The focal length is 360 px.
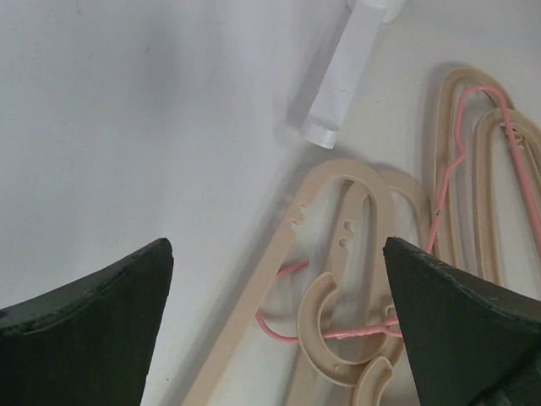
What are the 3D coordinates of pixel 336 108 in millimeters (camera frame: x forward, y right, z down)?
(304, 56, -79)

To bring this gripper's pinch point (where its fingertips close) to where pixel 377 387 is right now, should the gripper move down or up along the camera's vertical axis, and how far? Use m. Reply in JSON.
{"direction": "down", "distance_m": 0.105}

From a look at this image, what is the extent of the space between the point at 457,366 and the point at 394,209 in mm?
211

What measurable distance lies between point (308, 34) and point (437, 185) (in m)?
0.185

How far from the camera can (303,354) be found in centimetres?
25.7

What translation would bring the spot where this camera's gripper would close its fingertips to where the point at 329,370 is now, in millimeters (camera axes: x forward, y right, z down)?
(98, 37, 97)

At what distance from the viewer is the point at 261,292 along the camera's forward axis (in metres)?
0.268

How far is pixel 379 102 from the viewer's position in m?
0.327

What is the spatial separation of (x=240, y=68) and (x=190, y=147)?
0.292ft

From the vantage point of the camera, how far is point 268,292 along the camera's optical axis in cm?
27.0

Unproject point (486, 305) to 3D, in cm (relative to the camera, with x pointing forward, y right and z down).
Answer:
(7.7, 4.7, 2.2)

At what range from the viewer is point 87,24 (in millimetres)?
329

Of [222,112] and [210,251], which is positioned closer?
[210,251]

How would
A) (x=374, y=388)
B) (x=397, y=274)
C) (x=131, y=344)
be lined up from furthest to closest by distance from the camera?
(x=374, y=388) → (x=397, y=274) → (x=131, y=344)

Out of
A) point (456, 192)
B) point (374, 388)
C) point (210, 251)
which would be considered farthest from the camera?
point (456, 192)

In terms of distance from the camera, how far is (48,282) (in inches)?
10.27

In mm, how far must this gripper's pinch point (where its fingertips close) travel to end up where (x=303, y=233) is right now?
138

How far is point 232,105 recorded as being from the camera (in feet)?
1.034

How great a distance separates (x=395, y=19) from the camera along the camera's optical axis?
1.170 ft

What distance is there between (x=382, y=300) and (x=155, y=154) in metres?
0.211

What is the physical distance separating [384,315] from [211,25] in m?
0.293

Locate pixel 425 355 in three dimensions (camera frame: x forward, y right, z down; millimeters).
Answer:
(107, 47, 46)

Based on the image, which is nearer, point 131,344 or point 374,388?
point 131,344

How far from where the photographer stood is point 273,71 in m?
0.329

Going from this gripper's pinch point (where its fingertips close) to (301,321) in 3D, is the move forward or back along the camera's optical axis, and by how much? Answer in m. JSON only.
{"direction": "forward", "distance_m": 0.108}

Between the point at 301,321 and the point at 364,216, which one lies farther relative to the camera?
the point at 364,216

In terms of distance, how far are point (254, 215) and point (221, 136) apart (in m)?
0.073
